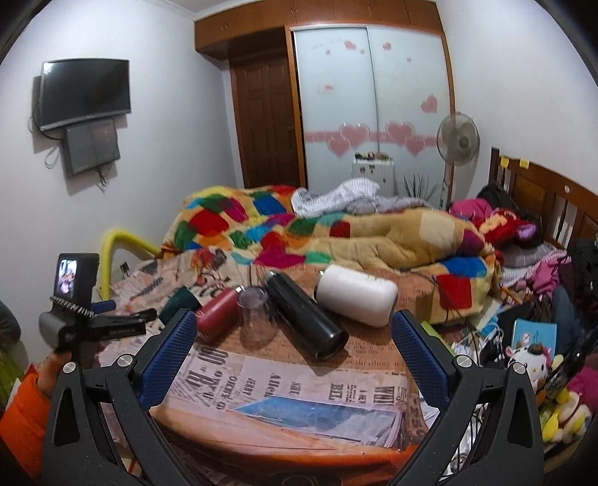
Of the surface at (259,79) and the black flask at (305,314), is the latter farther from the camera? Reply YES or NO. -> NO
What's the depth of the surface at (356,102) in this frame, in feet? A rough figure will do. Write numbers in words. -> six feet
The white flask at (356,295) closer than the table at (280,445)? Reply YES or NO. -> NO
Give me the range from the camera to the surface at (286,67). Answer in feet. A rough figure will do. Write numbers in words. -> seven feet
Tell me the distance from the viewpoint to the surface at (381,109). Answer in feet. A rough figure will do. Write numbers in words. -> six feet
